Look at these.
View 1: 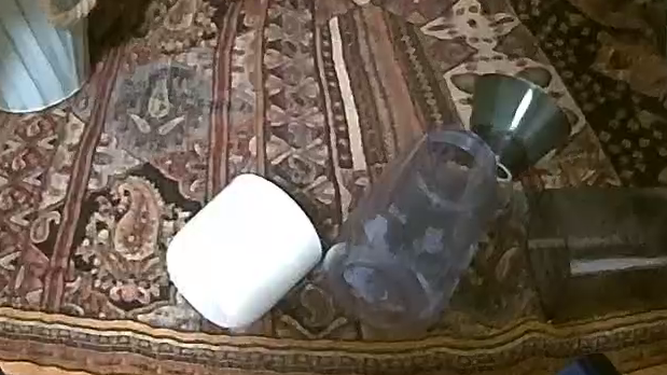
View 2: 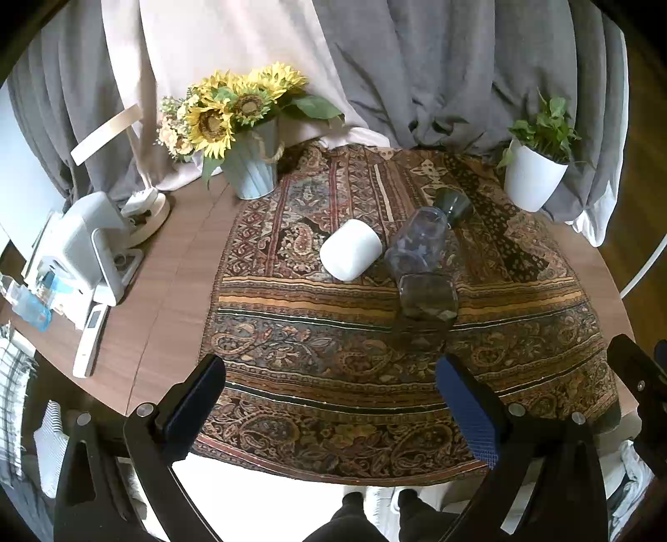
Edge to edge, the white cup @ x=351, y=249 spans 8.3 cm.
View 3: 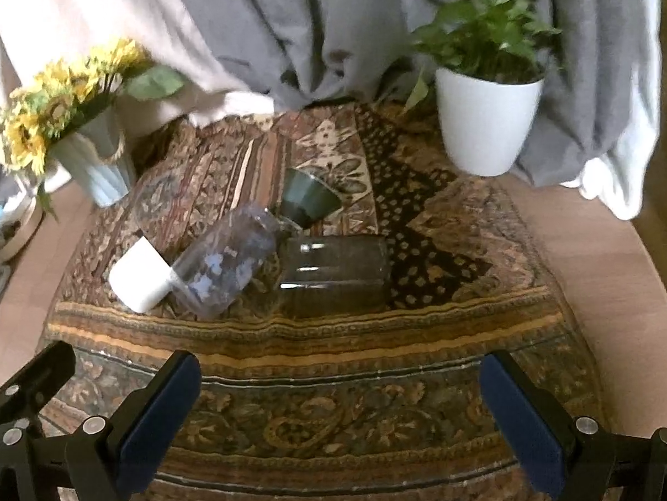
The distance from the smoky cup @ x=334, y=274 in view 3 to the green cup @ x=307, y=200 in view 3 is 11.0 cm.
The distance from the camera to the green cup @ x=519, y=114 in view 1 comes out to 41.5 cm.
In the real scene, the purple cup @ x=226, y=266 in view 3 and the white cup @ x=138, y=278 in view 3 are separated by 10.6 cm, point to point.
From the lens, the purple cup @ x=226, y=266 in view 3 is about 31.4 cm away.
